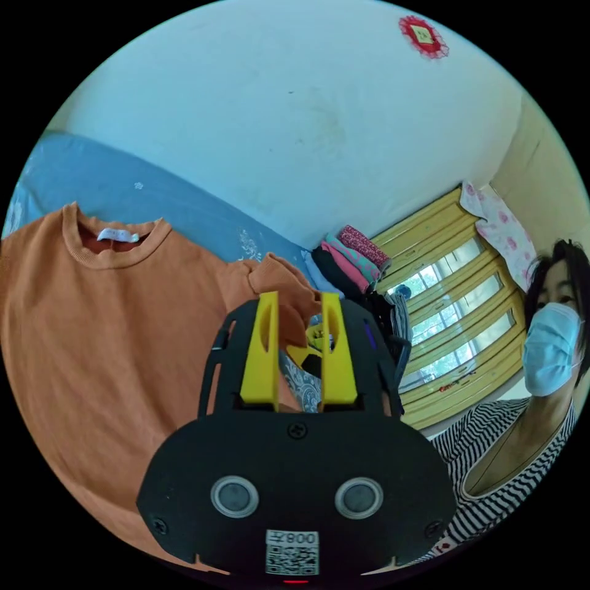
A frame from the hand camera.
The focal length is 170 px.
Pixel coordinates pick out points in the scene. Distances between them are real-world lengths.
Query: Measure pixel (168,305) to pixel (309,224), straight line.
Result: About 114.3 centimetres.
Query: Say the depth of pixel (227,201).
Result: About 73.2 centimetres.
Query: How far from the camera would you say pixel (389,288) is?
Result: About 174.1 centimetres.
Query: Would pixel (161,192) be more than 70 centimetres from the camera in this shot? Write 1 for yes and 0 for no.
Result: 0
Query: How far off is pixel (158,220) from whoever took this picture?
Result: About 30.7 centimetres.
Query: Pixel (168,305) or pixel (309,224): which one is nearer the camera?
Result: Pixel (168,305).
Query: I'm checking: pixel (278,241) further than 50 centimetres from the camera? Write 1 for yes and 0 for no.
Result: 1
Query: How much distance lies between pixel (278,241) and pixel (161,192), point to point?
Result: About 78.1 centimetres.
